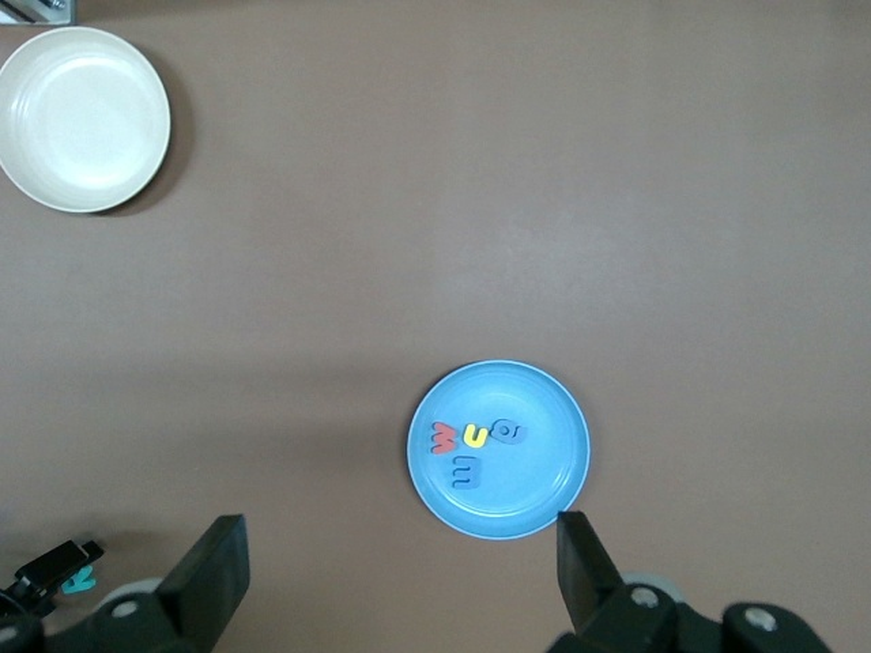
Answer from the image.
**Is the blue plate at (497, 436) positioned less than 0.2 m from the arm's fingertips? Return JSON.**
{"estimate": false}

